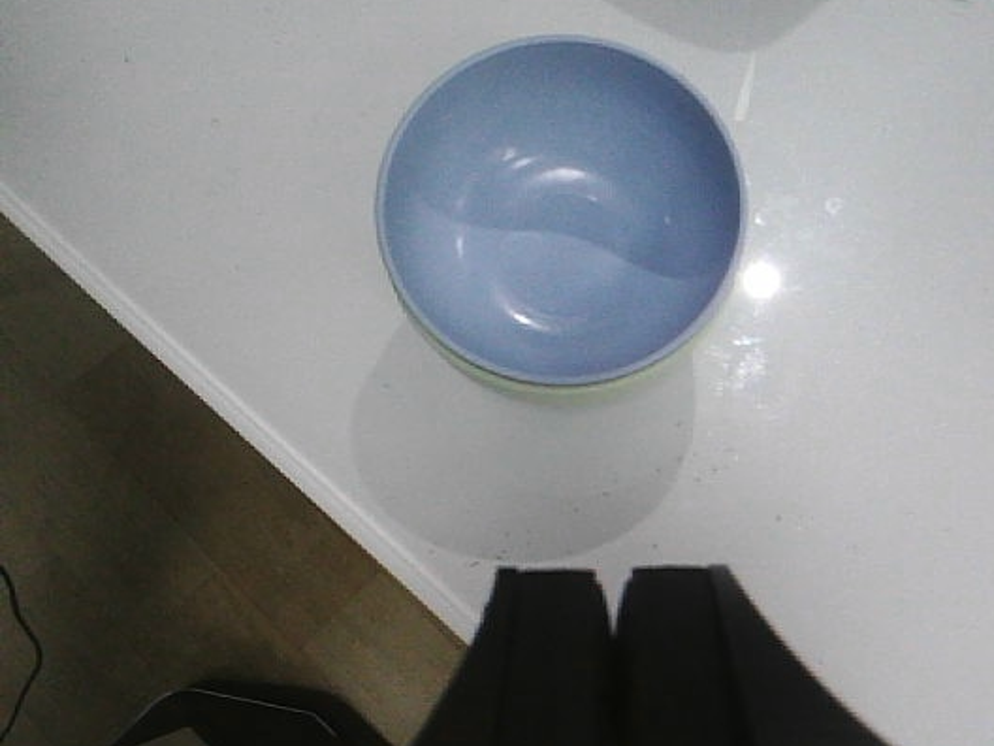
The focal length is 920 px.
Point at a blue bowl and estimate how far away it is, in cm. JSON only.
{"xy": [558, 193], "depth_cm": 39.9}
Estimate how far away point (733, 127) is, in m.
0.45
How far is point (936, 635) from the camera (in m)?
0.35
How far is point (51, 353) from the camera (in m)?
1.26
